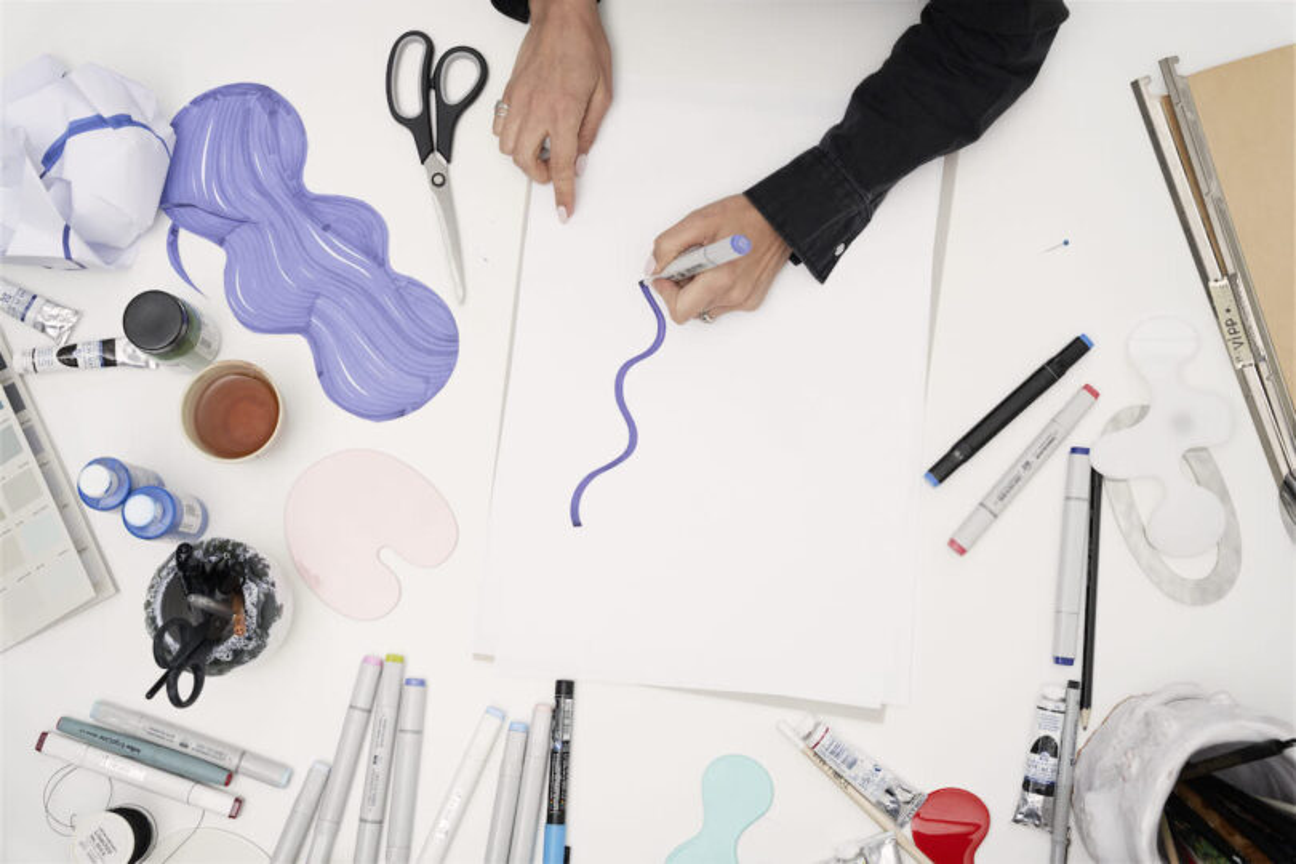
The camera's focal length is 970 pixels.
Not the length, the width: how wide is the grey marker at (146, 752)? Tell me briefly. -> roughly 15 millimeters
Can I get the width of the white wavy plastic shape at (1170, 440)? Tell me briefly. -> Something like 100 millimeters.
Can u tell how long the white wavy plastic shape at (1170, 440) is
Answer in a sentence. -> I'd guess 168 millimeters.
